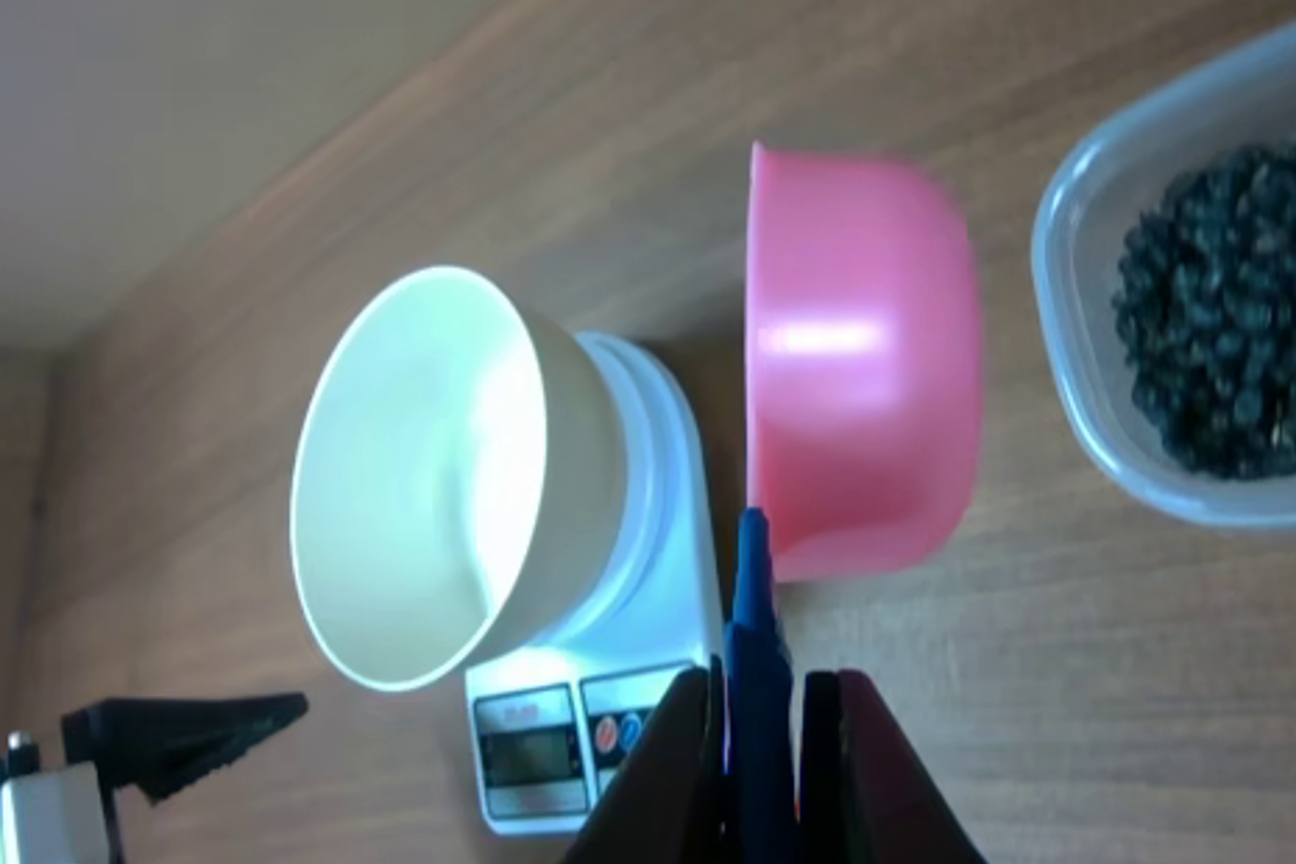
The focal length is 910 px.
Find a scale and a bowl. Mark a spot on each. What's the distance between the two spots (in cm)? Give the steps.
Scale: pixel (561, 700), depth ≈ 39.8 cm
Bowl: pixel (464, 455), depth ≈ 43.4 cm
Difference across the image ≈ 11.9 cm
Depth difference = 43.4 - 39.8 = 3.6 cm
Straight-line distance = √(difference across the image² + depth difference²) = √(11.9² + 3.6²) = 12.4 cm
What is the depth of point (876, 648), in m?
0.34
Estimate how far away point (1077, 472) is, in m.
0.31
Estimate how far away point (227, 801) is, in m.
0.58
